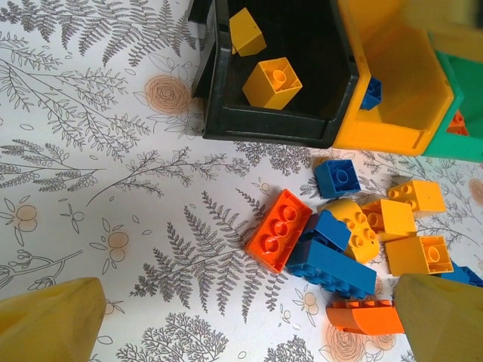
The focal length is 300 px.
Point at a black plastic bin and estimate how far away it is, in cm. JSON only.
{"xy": [304, 32], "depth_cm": 29.6}
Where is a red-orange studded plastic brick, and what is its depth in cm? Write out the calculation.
Position in the image: (270, 246)
Edges: (263, 220), (297, 242)
Span in pixels = √((297 − 263)² + (242 − 220)²) = 40 px
Real span ≈ 3.3 cm
Distance = focal length × real span / span in pixels = 300 × 3.3 / 40 = 24.8 cm
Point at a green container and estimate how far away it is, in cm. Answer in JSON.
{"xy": [463, 73], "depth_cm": 38.1}
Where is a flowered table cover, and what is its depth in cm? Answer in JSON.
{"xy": [118, 196], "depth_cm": 21.0}
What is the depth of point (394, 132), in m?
0.288
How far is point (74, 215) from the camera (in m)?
0.195
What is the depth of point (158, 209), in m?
0.218
